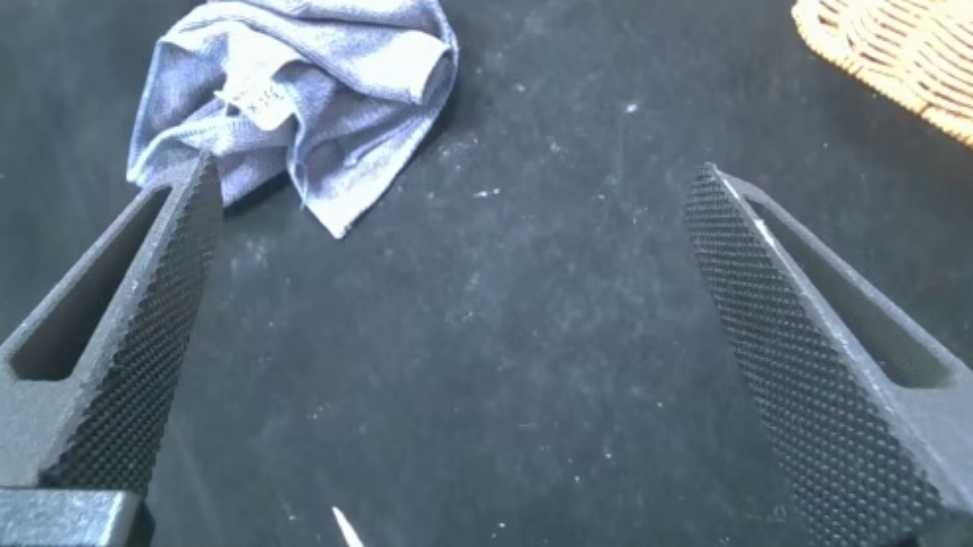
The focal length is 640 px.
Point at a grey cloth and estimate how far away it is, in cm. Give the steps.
Location: (291, 87)
Edge pixels: (155, 48), (434, 121)
Size in the image = sqrt((434 - 155)^2 + (121 - 48)^2) = 288 px
True size: about 13.5 cm
Distance from the camera = focal length * true size / size in the image = 640 * 13.5 / 288 = 30.0 cm
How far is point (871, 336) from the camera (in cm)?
9.1
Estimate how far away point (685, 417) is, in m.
0.228
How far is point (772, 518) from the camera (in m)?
0.209
